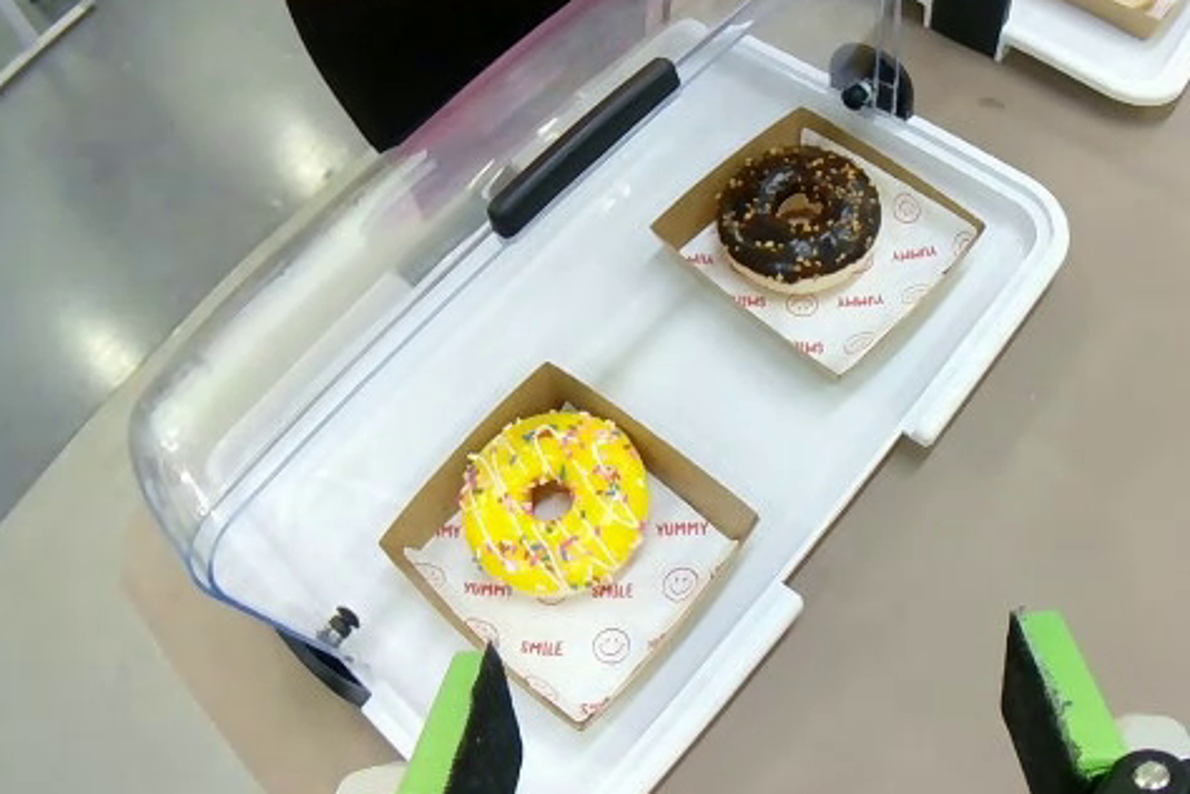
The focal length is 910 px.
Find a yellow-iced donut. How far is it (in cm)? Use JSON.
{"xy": [578, 458], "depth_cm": 43.4}
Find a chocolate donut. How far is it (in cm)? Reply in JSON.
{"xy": [797, 214], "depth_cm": 50.5}
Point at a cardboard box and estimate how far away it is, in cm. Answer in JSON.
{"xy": [925, 234], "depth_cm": 51.7}
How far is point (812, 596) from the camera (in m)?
0.435
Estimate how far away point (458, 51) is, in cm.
76.0
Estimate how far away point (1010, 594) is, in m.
0.428
